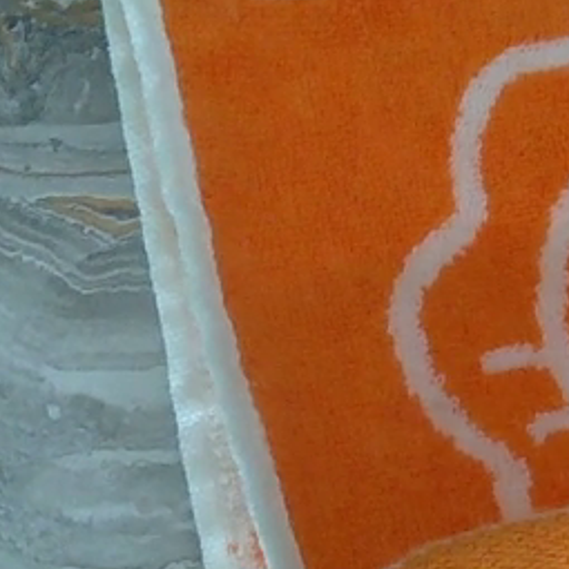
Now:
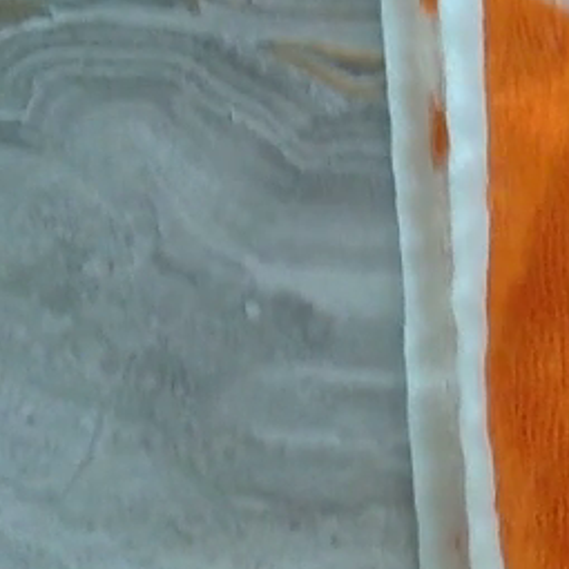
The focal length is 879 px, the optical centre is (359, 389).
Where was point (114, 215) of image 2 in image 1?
out of view
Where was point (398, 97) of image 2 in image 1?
[155, 230]
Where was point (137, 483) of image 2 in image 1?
out of view
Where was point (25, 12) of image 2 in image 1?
out of view
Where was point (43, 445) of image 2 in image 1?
out of view
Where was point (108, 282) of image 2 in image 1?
out of view
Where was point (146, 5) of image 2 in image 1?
out of view
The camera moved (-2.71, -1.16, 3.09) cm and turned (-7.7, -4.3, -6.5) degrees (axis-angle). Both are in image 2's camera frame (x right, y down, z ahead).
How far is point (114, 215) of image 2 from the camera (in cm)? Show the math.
In image 1: out of view, so can't triangulate
Estimated depth ~ 13.0 cm
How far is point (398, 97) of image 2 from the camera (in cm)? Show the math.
In image 1: (155, 230)
Lens distortion: small
With the camera's turn undone = (155, 230) rotated by (7.7, 4.3, 6.5) degrees = (244, 88)
Disparity in x = 244 - 398 = -154 px
Pixels from centre = 244 - 359 = -115 px
Depth = (focal length * move right - pixels from centre * move ahead) / disparity = (879 * (-2.71) - (-115) * 3.09) / (-154) = (-2382.09 - (-355.35)) / (-154) = -2026.74 / (-154) = 13.2 cm
